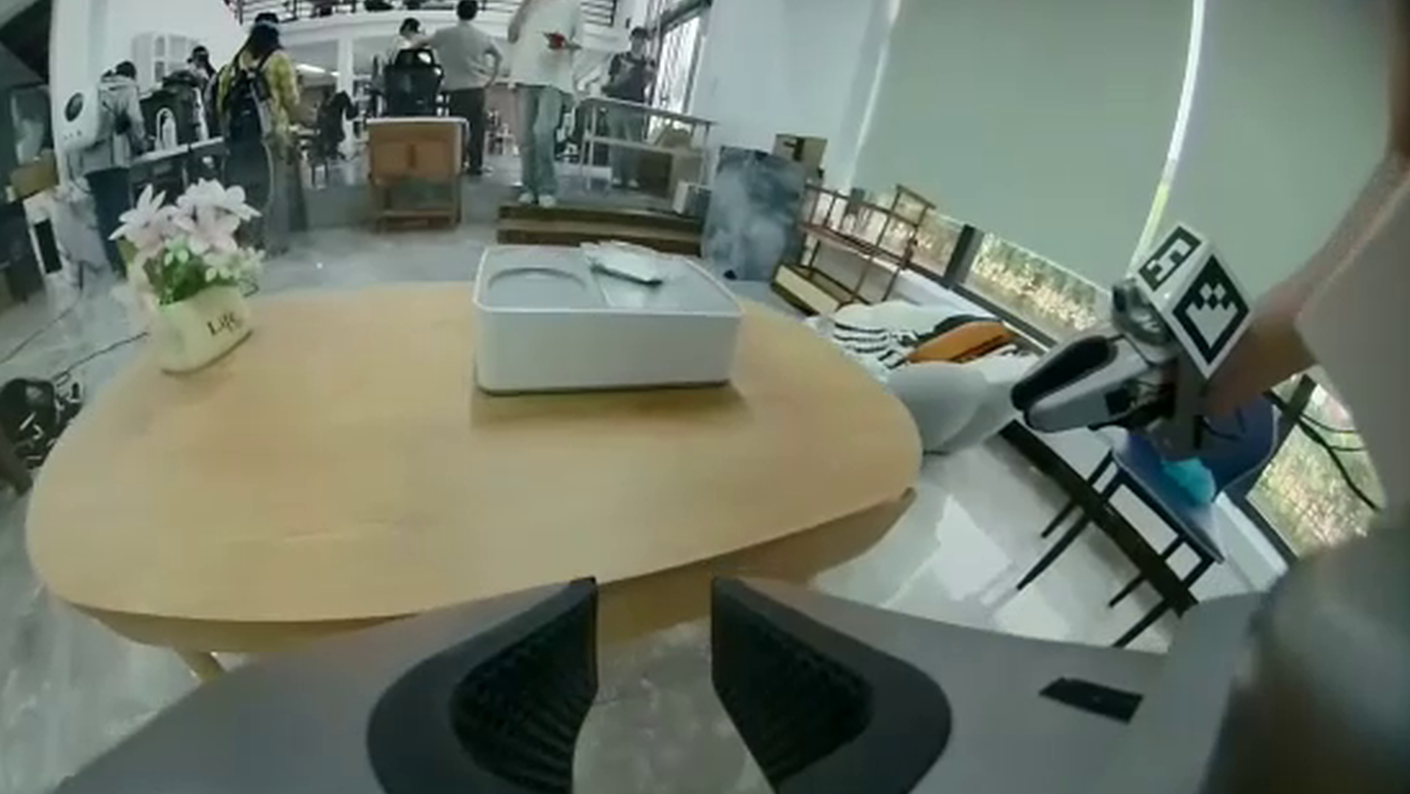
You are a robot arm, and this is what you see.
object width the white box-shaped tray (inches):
9.5
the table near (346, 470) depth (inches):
9.5
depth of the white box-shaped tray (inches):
13.2
